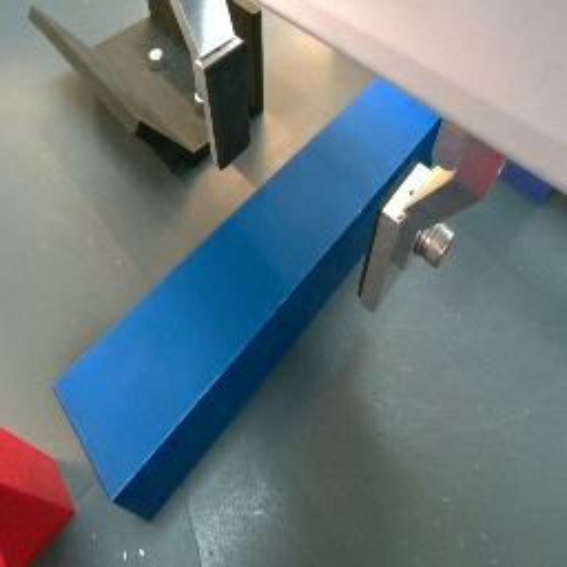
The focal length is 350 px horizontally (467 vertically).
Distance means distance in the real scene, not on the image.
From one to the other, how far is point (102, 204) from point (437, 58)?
0.182m

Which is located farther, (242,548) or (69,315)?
(69,315)

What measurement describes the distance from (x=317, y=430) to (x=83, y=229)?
14.4cm

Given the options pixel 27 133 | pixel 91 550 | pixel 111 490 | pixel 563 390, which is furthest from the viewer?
pixel 27 133

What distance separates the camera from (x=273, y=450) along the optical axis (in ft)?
0.451

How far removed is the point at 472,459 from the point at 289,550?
7.7 centimetres

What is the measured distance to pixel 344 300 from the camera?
167mm

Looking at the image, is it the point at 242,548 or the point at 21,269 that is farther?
the point at 21,269

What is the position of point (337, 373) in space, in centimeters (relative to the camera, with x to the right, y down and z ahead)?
(2.7, 3.0, 15.2)

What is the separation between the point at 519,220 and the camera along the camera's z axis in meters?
0.190

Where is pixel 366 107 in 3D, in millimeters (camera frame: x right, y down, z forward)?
(44, -66, 171)

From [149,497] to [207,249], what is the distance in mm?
68

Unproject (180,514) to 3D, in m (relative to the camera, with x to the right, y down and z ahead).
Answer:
(-0.036, 0.065, 0.127)

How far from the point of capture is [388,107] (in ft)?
0.563

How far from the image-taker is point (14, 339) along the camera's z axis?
15.6 centimetres

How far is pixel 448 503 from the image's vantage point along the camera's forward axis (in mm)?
130

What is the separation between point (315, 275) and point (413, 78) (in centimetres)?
7.7

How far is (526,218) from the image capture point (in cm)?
19.1

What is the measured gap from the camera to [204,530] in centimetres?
12.5

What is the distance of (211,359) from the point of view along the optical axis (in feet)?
0.374

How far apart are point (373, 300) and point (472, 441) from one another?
0.059 m

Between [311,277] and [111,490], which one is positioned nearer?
[111,490]

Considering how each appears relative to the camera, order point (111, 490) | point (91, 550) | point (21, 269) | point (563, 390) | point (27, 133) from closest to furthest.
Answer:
point (111, 490), point (91, 550), point (563, 390), point (21, 269), point (27, 133)
